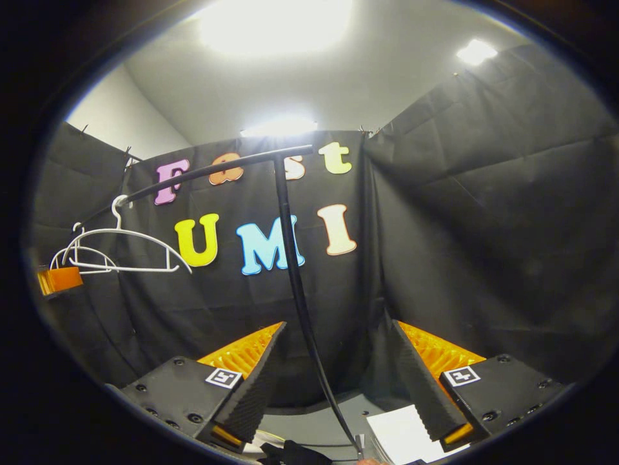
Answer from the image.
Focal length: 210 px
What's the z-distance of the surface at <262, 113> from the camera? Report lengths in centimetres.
Roughly 229.3 cm from the viewpoint.
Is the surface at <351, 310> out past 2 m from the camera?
nope
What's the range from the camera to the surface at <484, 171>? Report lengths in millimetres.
Roughly 448 mm.
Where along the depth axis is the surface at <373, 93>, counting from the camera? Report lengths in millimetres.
Roughly 1903 mm.
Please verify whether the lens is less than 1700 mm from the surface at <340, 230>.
yep
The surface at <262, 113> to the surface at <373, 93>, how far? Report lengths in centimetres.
It's about 143.8 cm.
